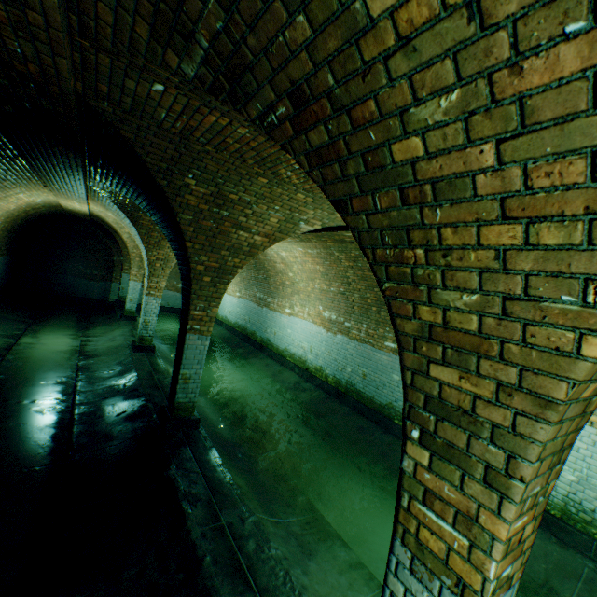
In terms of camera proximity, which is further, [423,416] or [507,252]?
[423,416]

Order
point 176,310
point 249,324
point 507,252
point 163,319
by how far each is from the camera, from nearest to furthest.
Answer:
point 507,252
point 249,324
point 163,319
point 176,310

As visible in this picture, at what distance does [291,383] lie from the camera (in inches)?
395

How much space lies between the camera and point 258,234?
511 cm

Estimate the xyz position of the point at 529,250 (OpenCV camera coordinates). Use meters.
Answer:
(0.79, -0.16, 1.02)

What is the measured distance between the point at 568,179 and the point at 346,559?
4.85m

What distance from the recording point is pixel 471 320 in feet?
4.17

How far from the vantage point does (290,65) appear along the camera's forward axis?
132 cm

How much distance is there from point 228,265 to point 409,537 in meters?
4.59

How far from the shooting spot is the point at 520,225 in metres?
1.01

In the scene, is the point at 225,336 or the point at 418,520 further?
the point at 225,336

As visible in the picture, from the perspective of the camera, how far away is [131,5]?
1.55 metres

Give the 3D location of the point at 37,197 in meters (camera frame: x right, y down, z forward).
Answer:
(-8.29, -3.22, 9.49)

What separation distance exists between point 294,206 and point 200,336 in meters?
2.89

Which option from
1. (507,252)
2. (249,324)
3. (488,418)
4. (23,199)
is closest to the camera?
(507,252)

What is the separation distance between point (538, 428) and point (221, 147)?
3.53 m

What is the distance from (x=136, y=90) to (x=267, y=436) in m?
6.62

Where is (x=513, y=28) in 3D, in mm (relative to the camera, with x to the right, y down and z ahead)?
(563, -707, 781)

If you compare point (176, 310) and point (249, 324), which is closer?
point (249, 324)

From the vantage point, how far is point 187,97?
2.44 m

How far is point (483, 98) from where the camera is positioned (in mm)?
917

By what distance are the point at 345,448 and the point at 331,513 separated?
6.54 feet

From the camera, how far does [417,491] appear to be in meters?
1.54
